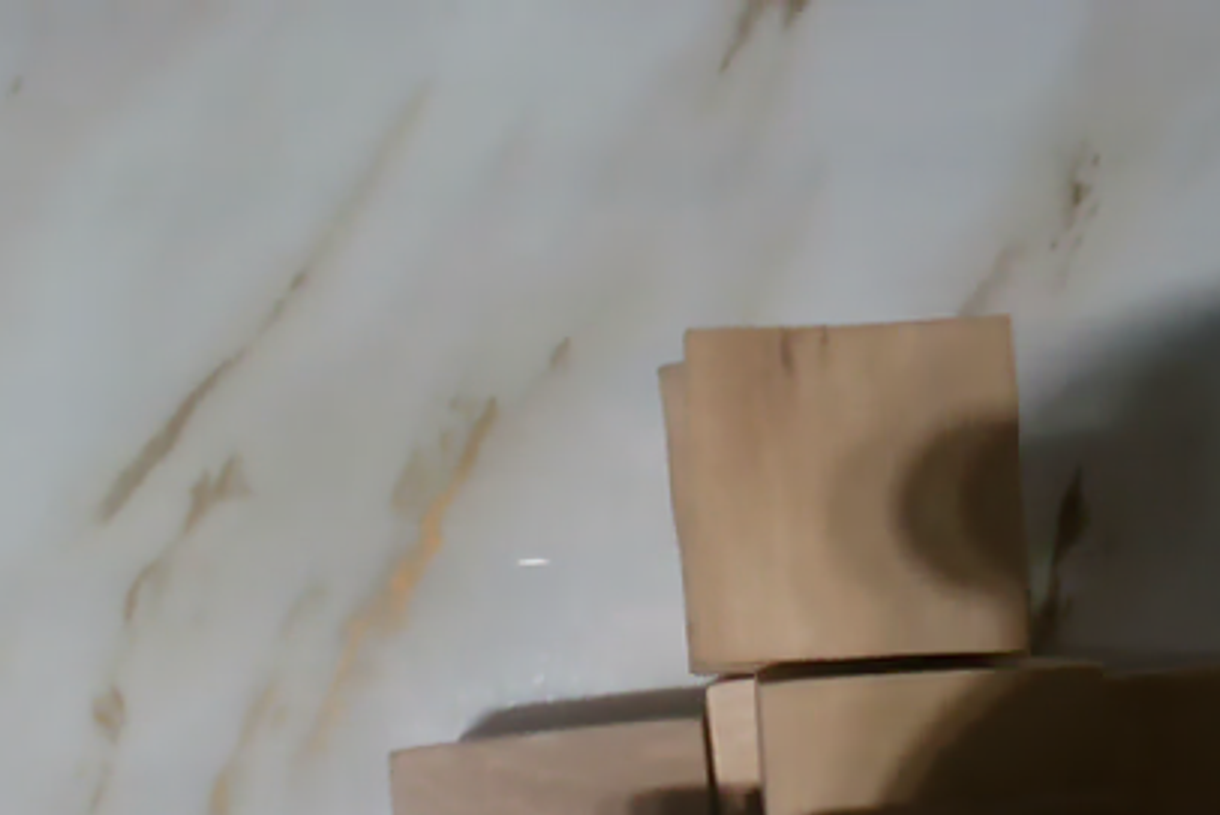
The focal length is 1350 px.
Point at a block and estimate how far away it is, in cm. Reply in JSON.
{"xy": [845, 485], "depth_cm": 19.9}
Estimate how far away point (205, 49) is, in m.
0.32
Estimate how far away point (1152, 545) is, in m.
0.31
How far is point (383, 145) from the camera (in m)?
0.32
